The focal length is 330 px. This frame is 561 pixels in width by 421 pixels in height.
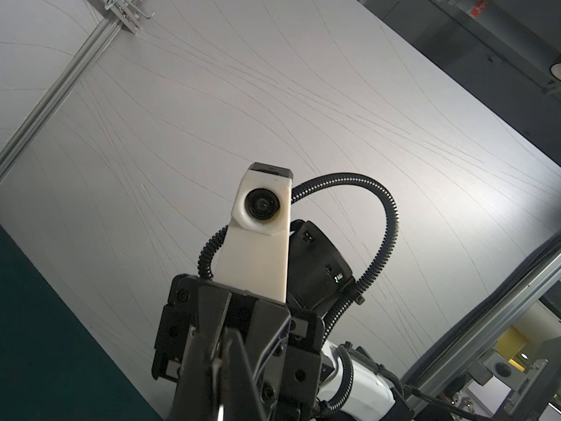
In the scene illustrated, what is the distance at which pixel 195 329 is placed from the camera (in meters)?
0.207

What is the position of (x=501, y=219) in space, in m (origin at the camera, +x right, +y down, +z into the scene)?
(0.426, 0.008, 0.773)

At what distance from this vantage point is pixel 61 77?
0.691 metres

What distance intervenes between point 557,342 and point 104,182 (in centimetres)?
93.4

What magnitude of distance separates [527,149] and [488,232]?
172 mm

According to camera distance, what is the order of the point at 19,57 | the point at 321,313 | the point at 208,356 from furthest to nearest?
the point at 19,57
the point at 321,313
the point at 208,356

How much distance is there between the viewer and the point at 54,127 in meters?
0.729

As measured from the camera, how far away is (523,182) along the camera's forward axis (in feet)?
2.523

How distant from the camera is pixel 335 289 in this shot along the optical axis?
0.297m

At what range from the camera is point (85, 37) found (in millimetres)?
674

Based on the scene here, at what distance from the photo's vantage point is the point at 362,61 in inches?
29.27

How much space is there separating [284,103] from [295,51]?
0.370 feet

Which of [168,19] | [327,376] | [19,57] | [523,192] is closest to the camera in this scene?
[327,376]

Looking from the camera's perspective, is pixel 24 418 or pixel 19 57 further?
pixel 19 57

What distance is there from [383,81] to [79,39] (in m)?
0.707

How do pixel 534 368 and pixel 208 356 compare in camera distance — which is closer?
pixel 208 356

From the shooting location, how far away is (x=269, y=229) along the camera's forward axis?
0.208m

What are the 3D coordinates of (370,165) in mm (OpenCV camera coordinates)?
(185, -96, 761)

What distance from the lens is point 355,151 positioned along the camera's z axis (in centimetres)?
75.8

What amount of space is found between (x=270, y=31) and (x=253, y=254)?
2.179 feet

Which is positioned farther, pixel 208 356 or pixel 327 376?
pixel 327 376

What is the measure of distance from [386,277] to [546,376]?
0.252m

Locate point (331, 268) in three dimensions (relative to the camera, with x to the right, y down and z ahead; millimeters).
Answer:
(39, 43, 296)
